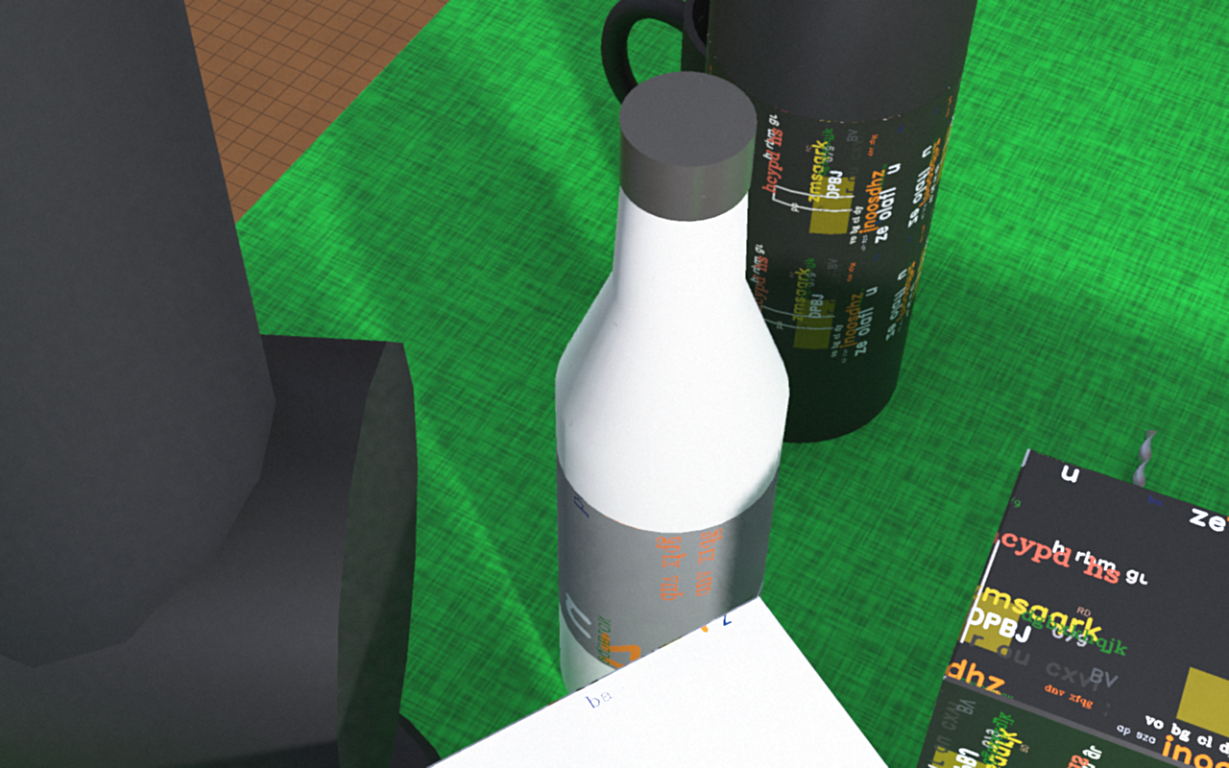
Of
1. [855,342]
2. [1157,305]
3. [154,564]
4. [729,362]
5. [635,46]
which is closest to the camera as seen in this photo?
[154,564]

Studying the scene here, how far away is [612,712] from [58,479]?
10.3cm

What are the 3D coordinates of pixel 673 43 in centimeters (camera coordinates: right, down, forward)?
(2.4, -14.0, 76.7)

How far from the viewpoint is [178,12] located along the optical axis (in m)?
0.267

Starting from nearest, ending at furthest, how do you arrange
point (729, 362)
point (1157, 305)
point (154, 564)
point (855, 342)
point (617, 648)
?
point (154, 564) < point (729, 362) < point (617, 648) < point (855, 342) < point (1157, 305)

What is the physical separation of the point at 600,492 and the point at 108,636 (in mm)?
167

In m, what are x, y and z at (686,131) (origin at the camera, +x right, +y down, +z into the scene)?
(0.015, -0.055, 0.403)

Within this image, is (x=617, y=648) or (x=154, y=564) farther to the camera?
(x=617, y=648)

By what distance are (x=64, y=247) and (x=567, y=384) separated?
0.220 m

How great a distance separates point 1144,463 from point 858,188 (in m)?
0.162

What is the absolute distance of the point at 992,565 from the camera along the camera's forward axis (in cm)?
37.9

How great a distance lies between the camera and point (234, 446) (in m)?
0.324

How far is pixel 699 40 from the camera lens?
62.8 centimetres

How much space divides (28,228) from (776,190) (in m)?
0.325

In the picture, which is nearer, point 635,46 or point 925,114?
point 925,114

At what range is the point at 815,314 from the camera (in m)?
0.586

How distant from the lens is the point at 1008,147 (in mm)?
732

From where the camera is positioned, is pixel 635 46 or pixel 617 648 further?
pixel 635 46

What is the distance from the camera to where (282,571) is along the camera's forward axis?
0.334 m

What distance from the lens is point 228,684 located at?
0.336m

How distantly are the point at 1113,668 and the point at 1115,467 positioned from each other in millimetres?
282

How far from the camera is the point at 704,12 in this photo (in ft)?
2.158

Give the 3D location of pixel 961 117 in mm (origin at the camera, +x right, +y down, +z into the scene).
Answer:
(138, -106, 742)
